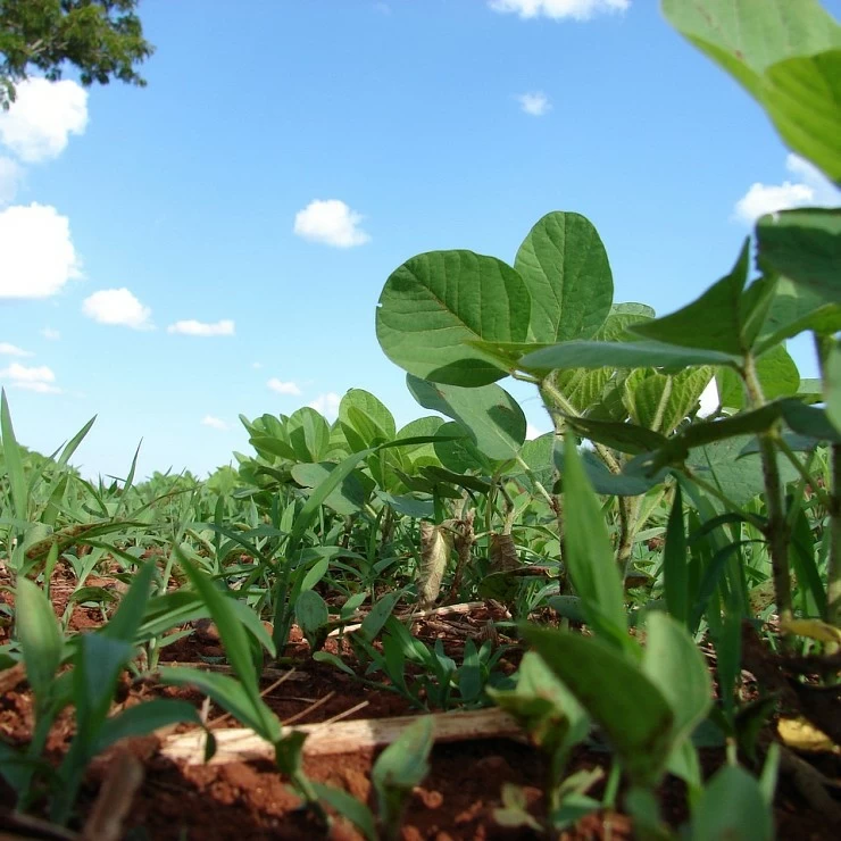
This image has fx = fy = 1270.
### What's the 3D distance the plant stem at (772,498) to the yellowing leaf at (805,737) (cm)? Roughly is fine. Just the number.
8

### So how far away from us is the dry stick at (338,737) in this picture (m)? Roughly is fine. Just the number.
0.44

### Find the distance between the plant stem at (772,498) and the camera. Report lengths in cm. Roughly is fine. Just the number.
43

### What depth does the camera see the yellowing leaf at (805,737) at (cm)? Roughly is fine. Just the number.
44

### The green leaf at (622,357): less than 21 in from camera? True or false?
True.

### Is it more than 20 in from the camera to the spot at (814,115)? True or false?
False.

